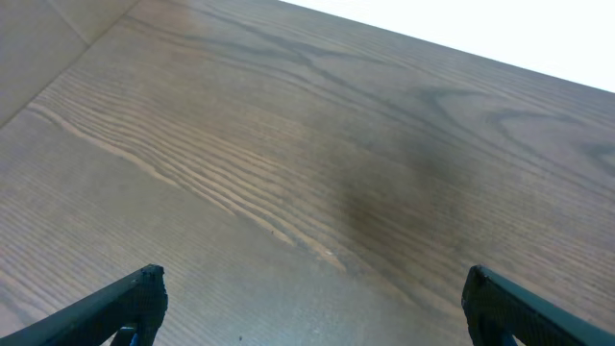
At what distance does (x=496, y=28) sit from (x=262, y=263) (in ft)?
1.32

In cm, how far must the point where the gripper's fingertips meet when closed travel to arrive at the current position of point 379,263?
24.5

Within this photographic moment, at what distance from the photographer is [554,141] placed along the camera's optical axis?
368 millimetres

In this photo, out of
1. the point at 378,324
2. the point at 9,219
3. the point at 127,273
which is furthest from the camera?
the point at 9,219

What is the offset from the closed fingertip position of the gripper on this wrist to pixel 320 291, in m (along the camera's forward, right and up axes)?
(0.219, 0.011, -0.085)

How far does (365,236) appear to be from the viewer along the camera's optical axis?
13.21 inches

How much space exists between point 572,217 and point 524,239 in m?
0.06

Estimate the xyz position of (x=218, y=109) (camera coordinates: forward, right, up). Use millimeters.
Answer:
(426, -125, 88)

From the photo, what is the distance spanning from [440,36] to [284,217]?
1.090 feet

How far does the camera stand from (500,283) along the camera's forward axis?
0.08m

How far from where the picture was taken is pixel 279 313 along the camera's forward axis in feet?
1.01

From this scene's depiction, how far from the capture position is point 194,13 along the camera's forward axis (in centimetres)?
51.8

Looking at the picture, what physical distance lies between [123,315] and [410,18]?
47.6 centimetres

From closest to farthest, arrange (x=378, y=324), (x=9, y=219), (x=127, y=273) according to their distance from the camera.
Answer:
1. (x=378, y=324)
2. (x=127, y=273)
3. (x=9, y=219)

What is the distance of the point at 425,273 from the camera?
315mm

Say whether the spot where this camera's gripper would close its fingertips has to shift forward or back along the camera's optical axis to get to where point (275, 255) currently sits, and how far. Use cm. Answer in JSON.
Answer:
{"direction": "forward", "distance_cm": 23.8}

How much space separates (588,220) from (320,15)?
1.447ft

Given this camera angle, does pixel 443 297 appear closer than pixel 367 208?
Yes

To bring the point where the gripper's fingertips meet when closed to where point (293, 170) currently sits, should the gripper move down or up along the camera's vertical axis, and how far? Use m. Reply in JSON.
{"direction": "up", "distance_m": 0.037}

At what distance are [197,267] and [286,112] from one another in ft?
0.72

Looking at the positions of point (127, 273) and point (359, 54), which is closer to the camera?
point (127, 273)

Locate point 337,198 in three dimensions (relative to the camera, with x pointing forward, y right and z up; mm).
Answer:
(357, 31, -28)

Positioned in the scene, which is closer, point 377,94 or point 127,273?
point 127,273

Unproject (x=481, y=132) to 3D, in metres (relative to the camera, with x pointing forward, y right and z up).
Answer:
(0.381, 0.211, 0.051)

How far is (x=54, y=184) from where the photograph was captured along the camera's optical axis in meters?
0.39

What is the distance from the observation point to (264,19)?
49.8cm

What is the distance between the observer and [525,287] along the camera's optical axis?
0.30 metres
